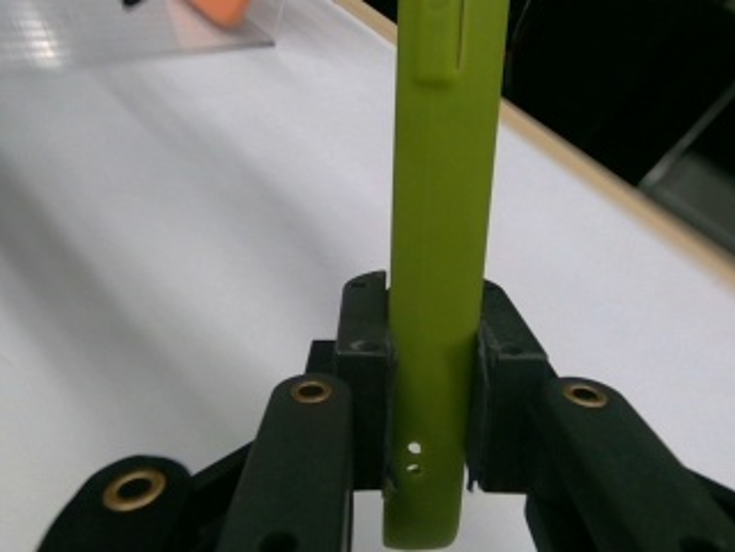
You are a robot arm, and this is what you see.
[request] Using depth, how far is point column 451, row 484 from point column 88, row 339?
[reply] ~14.0 centimetres
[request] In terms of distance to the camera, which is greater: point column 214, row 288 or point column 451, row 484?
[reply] point column 214, row 288
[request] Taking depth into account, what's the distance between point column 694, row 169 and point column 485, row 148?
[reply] ~151.9 centimetres
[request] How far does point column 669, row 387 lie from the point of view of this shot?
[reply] ~25.1 centimetres
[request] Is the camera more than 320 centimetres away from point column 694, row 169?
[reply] nope
